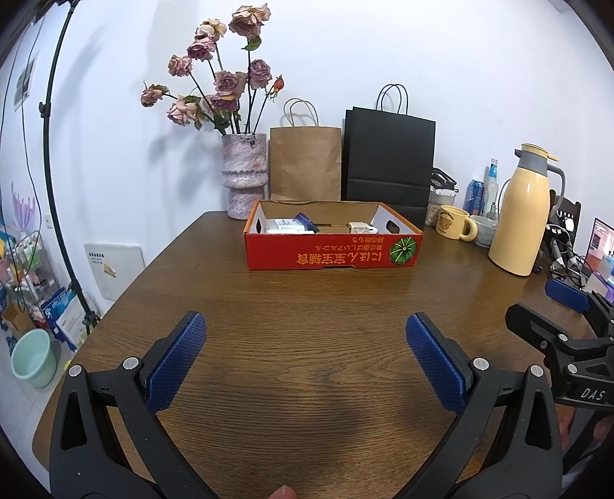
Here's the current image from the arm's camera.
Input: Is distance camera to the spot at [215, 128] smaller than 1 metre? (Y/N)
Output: Y
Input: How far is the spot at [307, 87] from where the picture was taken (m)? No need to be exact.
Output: 0.59 metres
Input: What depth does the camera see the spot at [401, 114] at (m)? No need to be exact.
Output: 0.54 metres
